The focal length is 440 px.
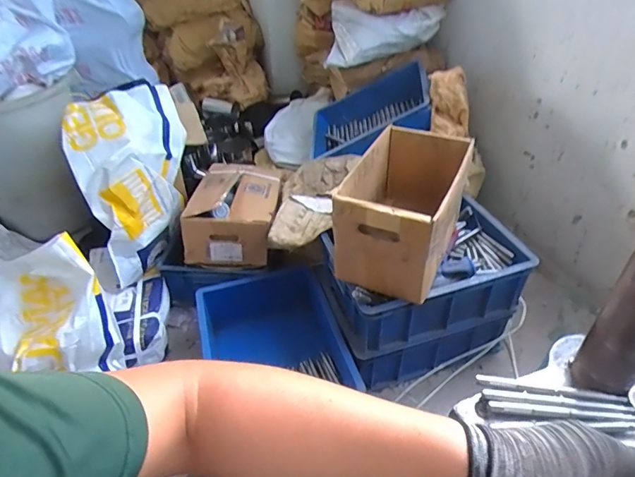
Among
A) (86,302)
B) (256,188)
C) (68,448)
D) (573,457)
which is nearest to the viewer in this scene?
(68,448)

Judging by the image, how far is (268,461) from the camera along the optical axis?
367 mm

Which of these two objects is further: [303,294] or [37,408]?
[303,294]

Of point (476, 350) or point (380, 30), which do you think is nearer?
point (476, 350)

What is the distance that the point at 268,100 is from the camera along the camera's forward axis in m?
1.892

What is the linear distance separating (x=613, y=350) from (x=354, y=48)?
120.5 centimetres

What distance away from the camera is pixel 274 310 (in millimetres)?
1137

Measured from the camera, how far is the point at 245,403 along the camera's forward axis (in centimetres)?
35.9

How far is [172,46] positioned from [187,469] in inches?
76.25

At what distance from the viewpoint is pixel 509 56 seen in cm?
127.3

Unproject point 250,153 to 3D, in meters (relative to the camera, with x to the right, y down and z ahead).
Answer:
(-0.251, -0.320, 1.667)

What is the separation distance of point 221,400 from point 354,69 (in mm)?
1314

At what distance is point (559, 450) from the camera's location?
341 mm

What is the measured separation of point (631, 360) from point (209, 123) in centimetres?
164.9

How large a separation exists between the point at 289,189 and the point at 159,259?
39.7 cm

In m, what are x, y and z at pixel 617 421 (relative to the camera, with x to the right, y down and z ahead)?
(0.328, 0.201, 0.485)

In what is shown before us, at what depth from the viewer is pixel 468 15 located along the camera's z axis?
1394 millimetres

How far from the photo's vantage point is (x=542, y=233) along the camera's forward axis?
1.335m

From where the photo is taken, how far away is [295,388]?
1.226 feet

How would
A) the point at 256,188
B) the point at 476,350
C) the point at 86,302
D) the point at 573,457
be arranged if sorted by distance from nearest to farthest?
the point at 573,457 → the point at 86,302 → the point at 476,350 → the point at 256,188

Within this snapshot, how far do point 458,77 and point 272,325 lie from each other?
0.863m

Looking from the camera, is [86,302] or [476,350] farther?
[476,350]

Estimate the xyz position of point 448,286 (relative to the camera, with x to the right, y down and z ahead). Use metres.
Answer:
(0.262, 0.097, 0.888)
